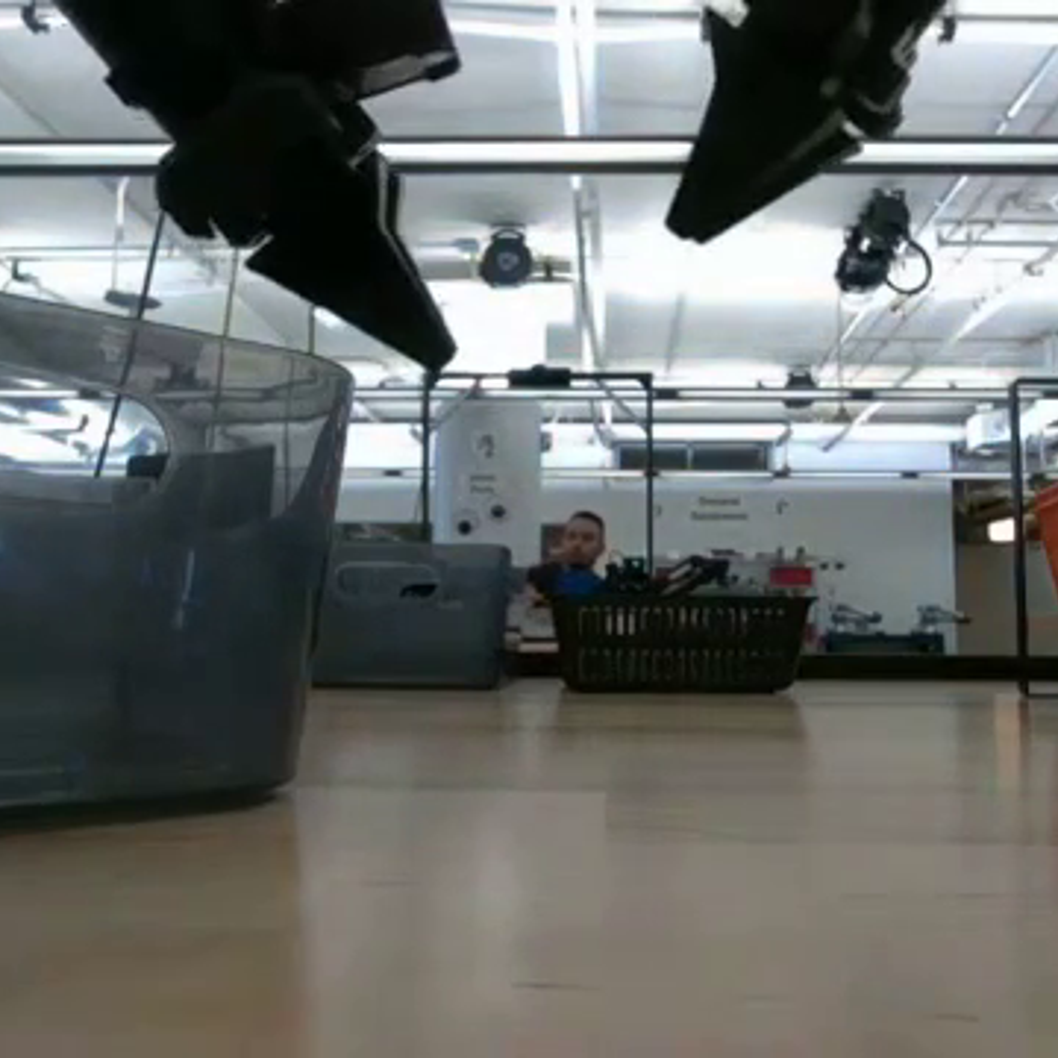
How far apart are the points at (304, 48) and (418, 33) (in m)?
0.040
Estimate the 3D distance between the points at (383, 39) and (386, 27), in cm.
0.4
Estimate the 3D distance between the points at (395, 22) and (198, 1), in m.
0.065
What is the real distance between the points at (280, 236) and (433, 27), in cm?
9.2
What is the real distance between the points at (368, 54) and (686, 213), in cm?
12.8
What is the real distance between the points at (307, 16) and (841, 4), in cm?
18.2
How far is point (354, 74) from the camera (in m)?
0.344
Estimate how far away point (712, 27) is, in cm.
33.0
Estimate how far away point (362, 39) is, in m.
0.334
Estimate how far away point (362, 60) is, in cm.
33.6
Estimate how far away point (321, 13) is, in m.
0.331
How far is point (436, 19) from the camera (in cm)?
33.7
